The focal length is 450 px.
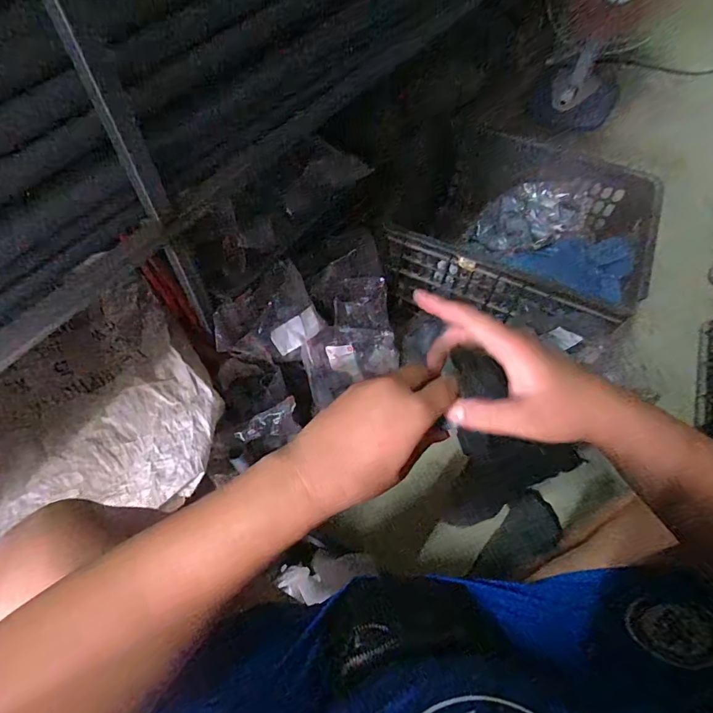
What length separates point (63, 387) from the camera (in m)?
0.714

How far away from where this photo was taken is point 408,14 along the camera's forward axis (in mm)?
753

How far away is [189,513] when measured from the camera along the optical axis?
28.3 cm

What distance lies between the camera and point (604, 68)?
1.527m

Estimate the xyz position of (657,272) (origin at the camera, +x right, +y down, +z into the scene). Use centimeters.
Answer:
(102.0, -28.5, 150.8)

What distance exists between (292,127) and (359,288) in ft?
0.962

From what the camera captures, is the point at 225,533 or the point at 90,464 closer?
the point at 225,533

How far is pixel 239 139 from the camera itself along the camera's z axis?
2.236 feet

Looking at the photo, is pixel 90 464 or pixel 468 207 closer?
pixel 90 464

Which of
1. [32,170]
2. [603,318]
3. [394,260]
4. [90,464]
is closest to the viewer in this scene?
[32,170]

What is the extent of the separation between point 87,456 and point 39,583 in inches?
14.85

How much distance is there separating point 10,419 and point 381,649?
0.621 m

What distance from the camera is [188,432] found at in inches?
25.00

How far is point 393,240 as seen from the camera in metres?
0.826

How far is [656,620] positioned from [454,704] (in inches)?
7.51

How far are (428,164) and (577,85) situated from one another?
88.7 centimetres

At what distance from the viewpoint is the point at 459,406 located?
330 millimetres

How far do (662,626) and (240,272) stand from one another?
0.667m

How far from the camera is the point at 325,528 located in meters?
0.715

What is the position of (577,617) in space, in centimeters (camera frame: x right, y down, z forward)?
(20.2, 23.8, 40.7)

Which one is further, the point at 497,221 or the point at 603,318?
the point at 497,221

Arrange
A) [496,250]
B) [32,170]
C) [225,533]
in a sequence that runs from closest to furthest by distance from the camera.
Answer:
[225,533] < [32,170] < [496,250]

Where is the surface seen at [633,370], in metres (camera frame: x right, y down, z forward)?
(0.462, 0.024, 0.742)
